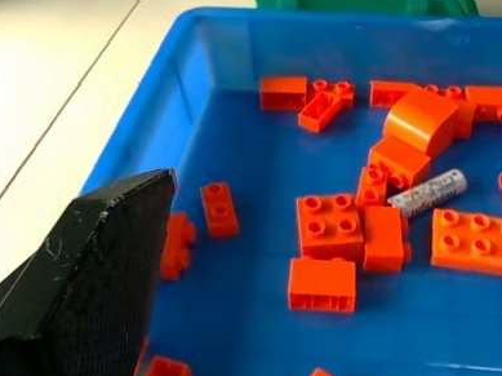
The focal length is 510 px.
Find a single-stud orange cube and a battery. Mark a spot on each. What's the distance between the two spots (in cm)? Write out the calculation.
Single-stud orange cube: at (421, 119), depth: about 28.5 cm
Battery: at (447, 185), depth: about 26.8 cm
Gap in the image plane: about 3.7 cm
Depth gap = 28.5 - 26.8 = 1.7 cm
Total distance = sqrt(gap in the image plane^2 + depth gap^2) = sqrt(3.7^2 + 1.7^2) = 4.1 cm
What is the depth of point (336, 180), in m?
0.290
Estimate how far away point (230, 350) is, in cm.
21.9
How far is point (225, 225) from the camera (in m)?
0.257
